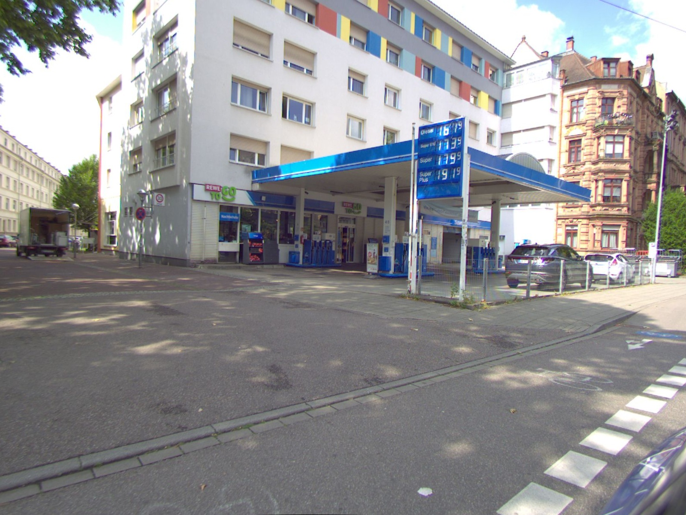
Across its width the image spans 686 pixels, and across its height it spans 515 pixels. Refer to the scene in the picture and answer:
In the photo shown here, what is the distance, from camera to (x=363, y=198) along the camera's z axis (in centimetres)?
2809

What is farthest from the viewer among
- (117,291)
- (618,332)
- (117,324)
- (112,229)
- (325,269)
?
(112,229)

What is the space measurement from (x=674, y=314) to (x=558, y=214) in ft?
99.9

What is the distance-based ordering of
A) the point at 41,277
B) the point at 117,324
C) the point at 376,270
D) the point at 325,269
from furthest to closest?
the point at 325,269
the point at 376,270
the point at 41,277
the point at 117,324

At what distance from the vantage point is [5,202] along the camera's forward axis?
59.5m

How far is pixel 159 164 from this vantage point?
2256cm

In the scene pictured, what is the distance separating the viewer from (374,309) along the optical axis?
9208mm

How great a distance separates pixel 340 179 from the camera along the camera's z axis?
67.6 feet

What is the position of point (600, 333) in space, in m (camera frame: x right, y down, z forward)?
(4.99, 1.43, 8.72)

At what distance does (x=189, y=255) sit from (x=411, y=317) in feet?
46.7

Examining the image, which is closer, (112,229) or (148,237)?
(148,237)

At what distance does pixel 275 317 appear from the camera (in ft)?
25.5

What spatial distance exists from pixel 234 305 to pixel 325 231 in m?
17.3

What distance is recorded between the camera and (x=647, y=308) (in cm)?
1191

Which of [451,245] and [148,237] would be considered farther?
[451,245]

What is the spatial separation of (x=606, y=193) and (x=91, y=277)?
38.1 metres

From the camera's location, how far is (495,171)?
56.3ft

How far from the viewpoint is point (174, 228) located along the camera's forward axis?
20.8 metres

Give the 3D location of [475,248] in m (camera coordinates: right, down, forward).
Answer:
(7.45, -0.51, 24.74)

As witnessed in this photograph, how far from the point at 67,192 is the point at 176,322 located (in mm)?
37301

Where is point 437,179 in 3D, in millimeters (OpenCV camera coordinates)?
(2313, -1874, 10764)

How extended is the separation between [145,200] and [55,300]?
16.5 meters
